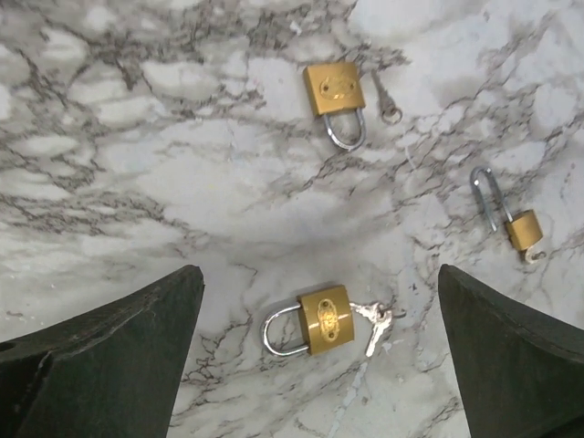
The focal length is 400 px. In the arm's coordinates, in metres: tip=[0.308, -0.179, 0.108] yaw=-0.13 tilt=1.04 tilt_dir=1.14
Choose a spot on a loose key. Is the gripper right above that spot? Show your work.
Loose key: pixel (387, 101)
Spot straight below the gripper: (250, 270)
Error right in the picture ≈ 0.095 m
Error up in the picture ≈ 0.119 m
Picture right, in the arm's axes = (cos(yaw), sin(yaw)) = (cos(-0.13), sin(-0.13)) = (0.992, -0.130)
Picture up, in the arm's axes = (-sin(yaw), cos(yaw)) = (0.130, 0.992)
Move = error right × picture right + error up × picture up = 0.095 × (0.992, -0.130) + 0.119 × (0.130, 0.992) = (0.110, 0.106) m
Goal = tip + move = (0.308, -0.179) + (0.110, 0.106) = (0.418, -0.073) m
Distance to move = √(0.110² + 0.106²) = 0.153 m
Lined up (within 0.02 m)? 0.153 ≥ 0.02, so no
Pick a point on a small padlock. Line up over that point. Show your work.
Small padlock: pixel (524, 229)
Spot straight below the gripper: (250, 270)
Error right in the picture ≈ 0.228 m
Error up in the picture ≈ 0.031 m
Picture right, in the arm's axes = (cos(yaw), sin(yaw)) = (cos(-0.13), sin(-0.13)) = (0.992, -0.130)
Picture up, in the arm's axes = (-sin(yaw), cos(yaw)) = (0.130, 0.992)
Move = error right × picture right + error up × picture up = 0.228 × (0.992, -0.130) + 0.031 × (0.130, 0.992) = (0.230, 0.001) m
Goal = tip + move = (0.308, -0.179) + (0.230, 0.001) = (0.538, -0.178) m
Distance to move = √(0.230² + 0.001²) = 0.230 m
Lined up to begin with (within 0.02 m)? 0.230 ≥ 0.02, so no
